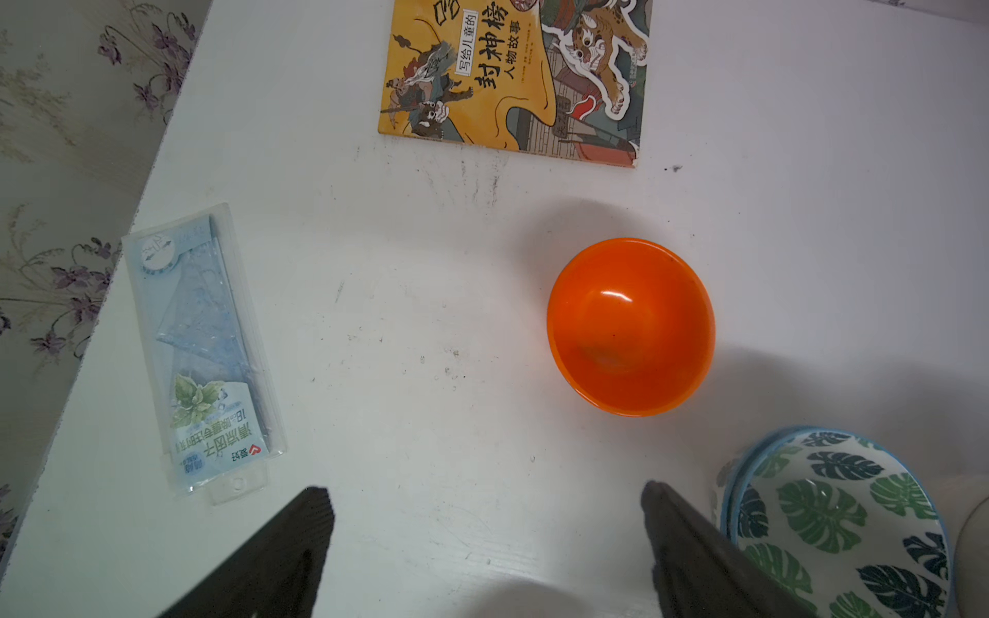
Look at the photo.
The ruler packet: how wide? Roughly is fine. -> 0.09 meters.
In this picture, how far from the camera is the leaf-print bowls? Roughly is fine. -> 0.24 meters.
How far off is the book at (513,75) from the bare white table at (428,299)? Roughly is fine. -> 0.20 meters.
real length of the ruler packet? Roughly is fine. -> 0.22 meters.
